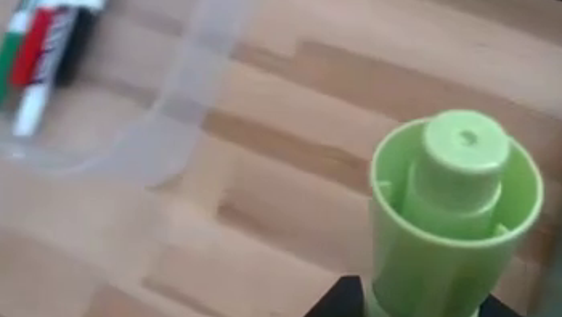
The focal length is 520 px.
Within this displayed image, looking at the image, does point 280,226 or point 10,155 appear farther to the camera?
point 10,155

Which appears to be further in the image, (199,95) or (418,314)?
(199,95)

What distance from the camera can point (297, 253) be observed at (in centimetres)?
27.5

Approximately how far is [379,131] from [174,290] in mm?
140

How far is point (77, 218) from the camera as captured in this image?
30.6 cm

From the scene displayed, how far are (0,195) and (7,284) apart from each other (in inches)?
1.98

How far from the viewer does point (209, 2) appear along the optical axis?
12.56 inches

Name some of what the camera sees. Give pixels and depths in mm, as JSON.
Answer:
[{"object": "light green marker", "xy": [452, 232], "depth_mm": 58}]

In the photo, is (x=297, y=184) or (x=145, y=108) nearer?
(x=297, y=184)

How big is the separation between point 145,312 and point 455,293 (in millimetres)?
250

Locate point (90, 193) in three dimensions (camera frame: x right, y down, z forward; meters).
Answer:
(-0.104, 0.021, 0.307)

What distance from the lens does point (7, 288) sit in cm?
30.5

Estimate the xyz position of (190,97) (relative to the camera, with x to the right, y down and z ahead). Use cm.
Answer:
(-5.0, -3.4, 30.8)

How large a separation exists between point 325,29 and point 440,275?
256 mm

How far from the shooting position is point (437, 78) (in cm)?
28.1

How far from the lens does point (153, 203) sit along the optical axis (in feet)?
0.979

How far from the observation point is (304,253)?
0.900 feet

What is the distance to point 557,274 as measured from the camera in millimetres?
241
